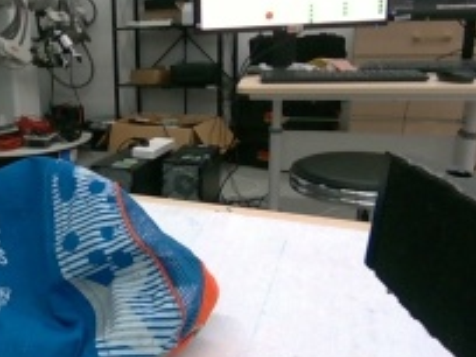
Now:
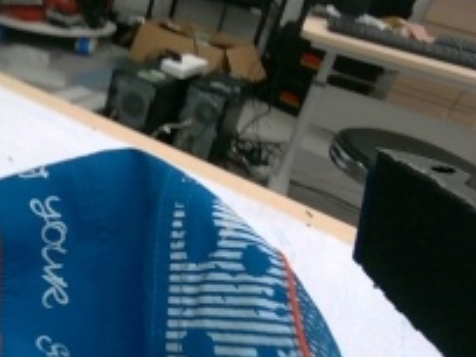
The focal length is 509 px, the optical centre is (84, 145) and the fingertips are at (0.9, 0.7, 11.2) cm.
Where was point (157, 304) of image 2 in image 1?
[49, 232]
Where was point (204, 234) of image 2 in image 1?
[69, 185]
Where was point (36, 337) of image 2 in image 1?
out of view
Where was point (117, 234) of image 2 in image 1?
[31, 212]
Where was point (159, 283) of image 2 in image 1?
[49, 221]
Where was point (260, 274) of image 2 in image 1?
[99, 192]
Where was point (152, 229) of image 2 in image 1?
[43, 194]
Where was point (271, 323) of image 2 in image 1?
[107, 214]
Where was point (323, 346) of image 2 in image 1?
[144, 225]
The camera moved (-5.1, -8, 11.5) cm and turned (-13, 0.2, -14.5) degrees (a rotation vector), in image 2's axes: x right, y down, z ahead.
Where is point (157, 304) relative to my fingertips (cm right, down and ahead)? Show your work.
In image 1: (49, 232)
Lens distortion: small
With the camera's turn undone = (49, 232) rotated by (13, -0.2, 14.5) degrees = (42, 105)
Disparity in y = 105 - 304 = -199 px
Pixels from centre = 105 - 145 = -40 px
Depth = (focal length * move down - pixels from centre * move ahead) / disparity = (509 * (-8) - (-40) * 11.5) / (-199) = (-4072 - (-460)) / (-199) = -3612 / (-199) = 18.2 cm
Right of the camera = (x - centre x) * depth / focal length = (157 - 84) * 18.2 / 509 = 2.6 cm
Down from the camera = (y - centre y) * depth / focal length = (304 - 145) * 18.2 / 509 = 5.7 cm
From the fingertips = (right, down, depth) - fingertips = (2.6, 5.7, 18.2) - (0.9, 0.7, 11.2) = (1.7, 5.0, 7.0) cm
Between the fingers? no
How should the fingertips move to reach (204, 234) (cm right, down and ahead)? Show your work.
In image 1: (69, 185)
Lens distortion: small
With the camera's turn undone = (69, 185) rotated by (13, -0.2, 14.5) degrees = (72, 65)
Disparity in y = 65 - 234 = -169 px
Pixels from centre = 65 - 145 = -80 px
Depth = (focal length * move down - pixels from centre * move ahead) / disparity = (509 * (-8) - (-80) * 11.5) / (-169) = (-4072 - (-920)) / (-169) = -3152 / (-169) = 18.7 cm
Right of the camera = (x - centre x) * depth / focal length = (204 - 84) * 18.7 / 509 = 4.4 cm
Down from the camera = (y - centre y) * depth / focal length = (234 - 145) * 18.7 / 509 = 3.3 cm
From the fingertips = (right, down, depth) - fingertips = (4.4, 3.3, 18.7) - (0.9, 0.7, 11.2) = (3.5, 2.6, 7.5) cm
Between the fingers? no
